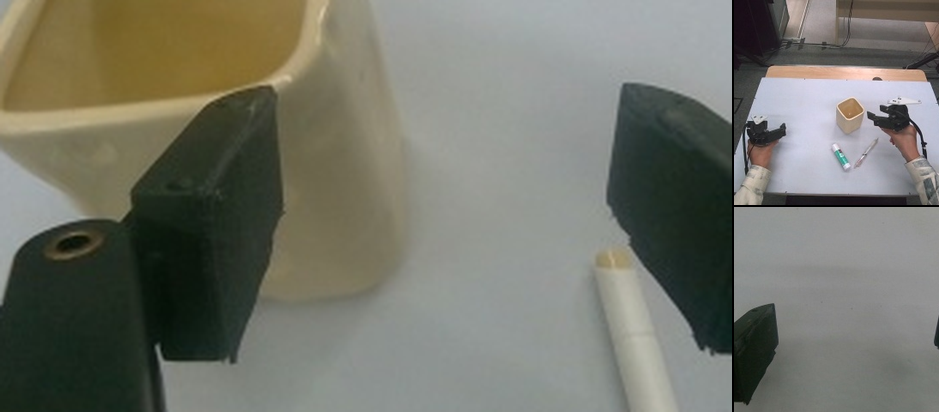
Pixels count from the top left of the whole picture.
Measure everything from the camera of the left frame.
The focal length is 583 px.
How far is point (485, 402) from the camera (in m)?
0.175
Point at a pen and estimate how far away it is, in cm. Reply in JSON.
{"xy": [640, 343], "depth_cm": 17.4}
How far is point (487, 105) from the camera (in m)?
0.240
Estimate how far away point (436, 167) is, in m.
0.227
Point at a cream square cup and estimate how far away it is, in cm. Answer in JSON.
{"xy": [191, 63], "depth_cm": 19.7}
